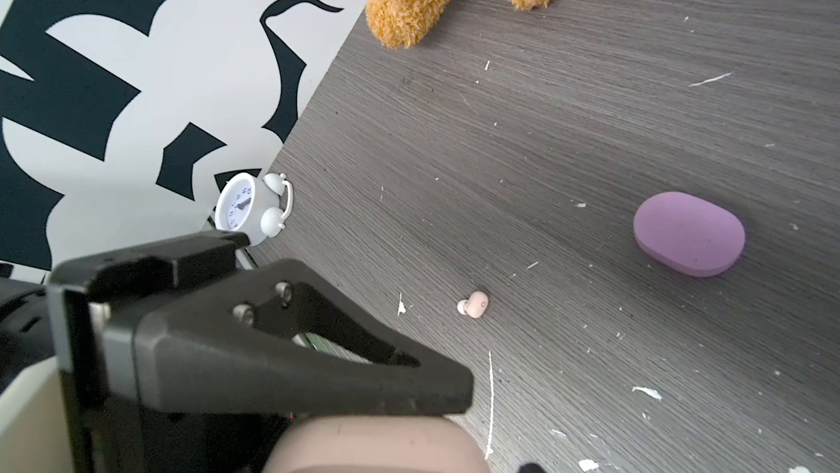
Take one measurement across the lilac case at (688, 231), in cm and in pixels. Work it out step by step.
Actual size ≈ 4.5 cm
Edges: (672, 268), (703, 200)
Apparent size = √((703 − 672)² + (268 − 200)²) = 75 px
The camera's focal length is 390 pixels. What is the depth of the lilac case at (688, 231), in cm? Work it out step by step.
Distance = focal length × actual size / apparent size = 390 × 4.5 / 75 = 23.4 cm
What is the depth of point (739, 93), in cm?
27.0
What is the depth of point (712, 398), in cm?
23.7
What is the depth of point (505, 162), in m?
0.359
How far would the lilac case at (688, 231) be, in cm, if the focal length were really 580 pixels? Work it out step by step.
Distance = focal length × actual size / apparent size = 580 × 4.5 / 75 = 34.8 cm
